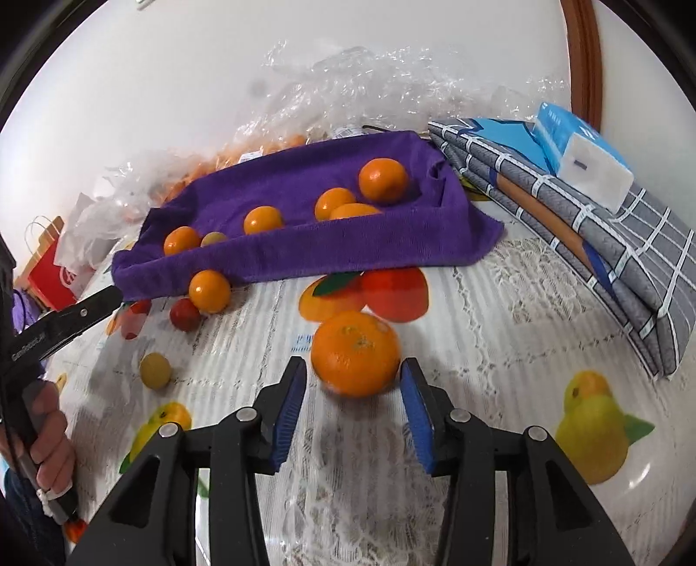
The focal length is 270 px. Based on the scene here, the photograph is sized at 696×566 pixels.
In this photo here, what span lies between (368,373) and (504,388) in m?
0.07

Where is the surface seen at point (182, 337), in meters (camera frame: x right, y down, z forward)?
(-0.132, 0.031, 0.174)

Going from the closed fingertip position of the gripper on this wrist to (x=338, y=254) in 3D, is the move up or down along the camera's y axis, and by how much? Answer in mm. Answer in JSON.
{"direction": "up", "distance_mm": 64}

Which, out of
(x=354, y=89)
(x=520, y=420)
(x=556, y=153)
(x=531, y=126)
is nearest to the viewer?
(x=520, y=420)

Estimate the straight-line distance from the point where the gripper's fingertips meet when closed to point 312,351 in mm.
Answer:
27

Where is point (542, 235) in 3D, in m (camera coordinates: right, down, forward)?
(0.148, -0.048, 0.168)

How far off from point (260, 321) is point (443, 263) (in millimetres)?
128

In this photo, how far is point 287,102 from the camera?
14.17 inches

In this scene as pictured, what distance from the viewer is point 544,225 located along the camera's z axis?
0.16 metres

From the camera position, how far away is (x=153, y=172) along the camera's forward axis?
308 millimetres

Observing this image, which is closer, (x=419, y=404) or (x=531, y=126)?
(x=419, y=404)

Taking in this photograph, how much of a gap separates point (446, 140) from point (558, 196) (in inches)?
5.84

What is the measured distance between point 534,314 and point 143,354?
0.942 feet

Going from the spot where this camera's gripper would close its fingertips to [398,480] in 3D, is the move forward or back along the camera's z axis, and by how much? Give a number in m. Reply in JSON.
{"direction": "back", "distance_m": 0.035}

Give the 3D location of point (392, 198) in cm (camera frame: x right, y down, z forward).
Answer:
(3.3, -8.5, 21.9)

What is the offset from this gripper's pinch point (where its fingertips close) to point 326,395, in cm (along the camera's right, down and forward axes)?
(-1.5, 1.4, 0.1)

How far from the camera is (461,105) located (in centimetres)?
31.3

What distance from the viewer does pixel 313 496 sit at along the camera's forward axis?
9.4 centimetres

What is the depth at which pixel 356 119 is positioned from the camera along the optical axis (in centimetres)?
33.1

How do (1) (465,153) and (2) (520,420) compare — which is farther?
(1) (465,153)

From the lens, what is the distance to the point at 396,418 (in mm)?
116

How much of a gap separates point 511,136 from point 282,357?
33.0 centimetres

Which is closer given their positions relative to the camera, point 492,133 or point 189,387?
point 189,387

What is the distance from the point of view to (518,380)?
0.11 metres

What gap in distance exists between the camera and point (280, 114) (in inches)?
14.48

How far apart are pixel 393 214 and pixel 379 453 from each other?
13.3 centimetres

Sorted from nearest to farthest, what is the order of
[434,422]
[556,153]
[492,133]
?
[434,422], [556,153], [492,133]
